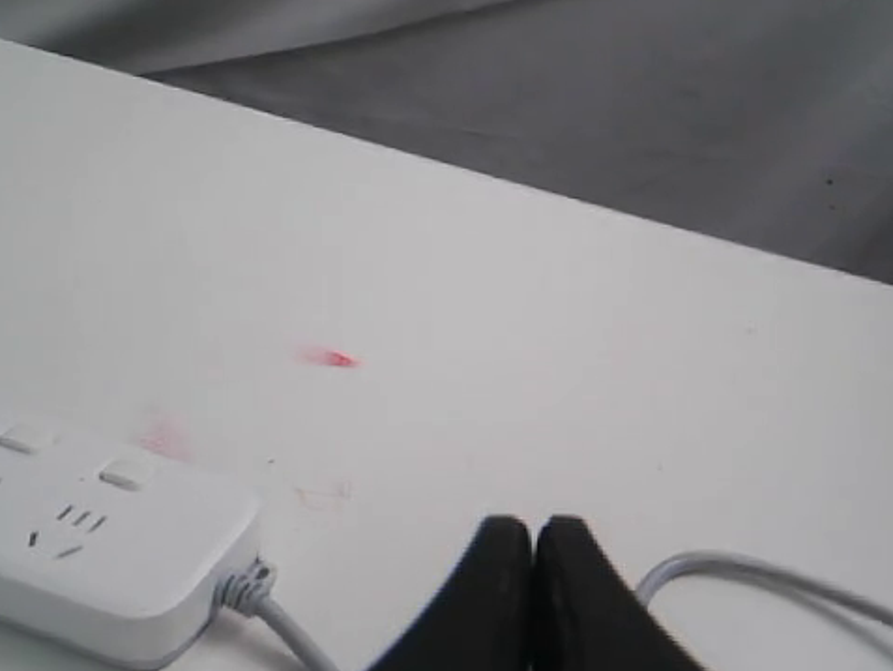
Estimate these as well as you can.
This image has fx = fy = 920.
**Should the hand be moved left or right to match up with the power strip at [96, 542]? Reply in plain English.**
The answer is left.

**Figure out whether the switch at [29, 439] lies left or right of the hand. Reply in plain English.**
I'm going with left.

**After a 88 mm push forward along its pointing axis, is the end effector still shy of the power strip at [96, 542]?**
yes

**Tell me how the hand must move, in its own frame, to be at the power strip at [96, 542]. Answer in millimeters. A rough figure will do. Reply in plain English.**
The gripper should go 141 mm to the left, 89 mm down and 171 mm forward.

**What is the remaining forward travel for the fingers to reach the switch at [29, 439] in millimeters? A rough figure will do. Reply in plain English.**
Close to 214 mm.

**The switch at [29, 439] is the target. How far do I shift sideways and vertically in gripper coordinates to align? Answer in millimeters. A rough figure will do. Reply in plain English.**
Aligning the claw with the switch at [29, 439] in the gripper's frame takes 180 mm to the left and 70 mm down.

